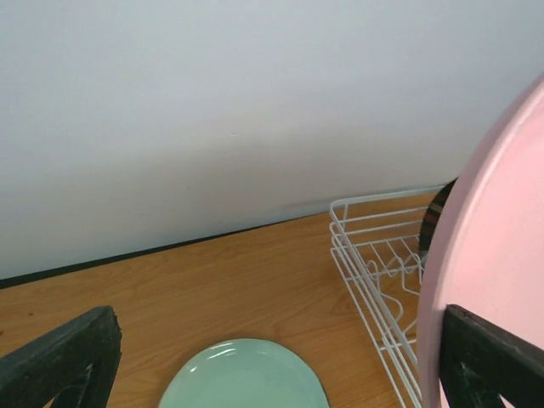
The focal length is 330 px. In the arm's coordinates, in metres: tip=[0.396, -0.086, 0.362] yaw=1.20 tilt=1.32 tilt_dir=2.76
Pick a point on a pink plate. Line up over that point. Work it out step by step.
Pink plate: at (482, 268)
Spot straight below the gripper: below the picture
Error right in the picture: about 0.067 m
Error up in the picture: about 0.018 m
Picture right, in the arm's axes = (cos(yaw), sin(yaw)) = (cos(1.20), sin(1.20)) = (0.362, 0.932)
Picture up, in the arm's axes = (-sin(yaw), cos(yaw)) = (-0.932, 0.362)
Move = error right * picture right + error up * picture up = 0.067 * (0.362, 0.932) + 0.018 * (-0.932, 0.362) = (0.007, 0.069) m
Goal = tip + move = (0.396, -0.086) + (0.007, 0.069) = (0.403, -0.017) m
Distance to move = sqrt(0.007^2 + 0.069^2) = 0.069 m
Lined up to begin with (within 0.02 m)? 0.069 >= 0.02, so no
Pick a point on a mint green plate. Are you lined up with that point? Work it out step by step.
Mint green plate: at (242, 373)
Spot straight below the gripper: below the picture
Error right in the picture: about -0.021 m
Error up in the picture: about 0.136 m
Picture right, in the arm's axes = (cos(yaw), sin(yaw)) = (cos(1.20), sin(1.20)) = (0.362, 0.932)
Picture up, in the arm's axes = (-sin(yaw), cos(yaw)) = (-0.932, 0.362)
Move = error right * picture right + error up * picture up = -0.021 * (0.362, 0.932) + 0.136 * (-0.932, 0.362) = (-0.134, 0.030) m
Goal = tip + move = (0.396, -0.086) + (-0.134, 0.030) = (0.262, -0.056) m
Distance to move = sqrt((-0.134)^2 + 0.030^2) = 0.137 m
Lined up (within 0.02 m)? 0.137 >= 0.02, so no
